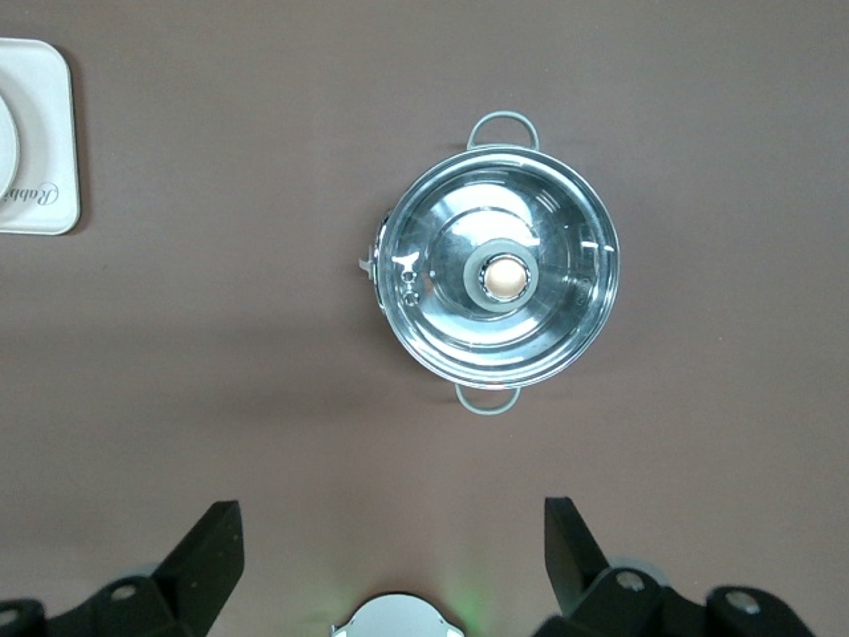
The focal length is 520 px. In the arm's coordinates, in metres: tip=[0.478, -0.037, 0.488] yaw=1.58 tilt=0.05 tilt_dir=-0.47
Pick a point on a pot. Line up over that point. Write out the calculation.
Pot: at (491, 264)
Going straight down, the gripper lands at: (423, 313)
Offset right in the picture ≈ 0.065 m
Offset up in the picture ≈ 0.059 m
Picture right, in the arm's axes = (cos(yaw), sin(yaw)) = (cos(1.58), sin(1.58)) = (-0.009, 1.000)
Picture up, in the arm's axes = (-sin(yaw), cos(yaw)) = (-1.000, -0.009)
Move = offset right · picture right + offset up · picture up = 0.065 · (-0.009, 1.000) + 0.059 · (-1.000, -0.009) = (-0.060, 0.064) m
New position = tip + move = (0.478, -0.037) + (-0.060, 0.064) = (0.418, 0.027) m
Length of the move = √((-0.060)² + 0.064²) = 0.088 m
Lined up already (within 0.02 m)? 0.088 ≥ 0.02, so no
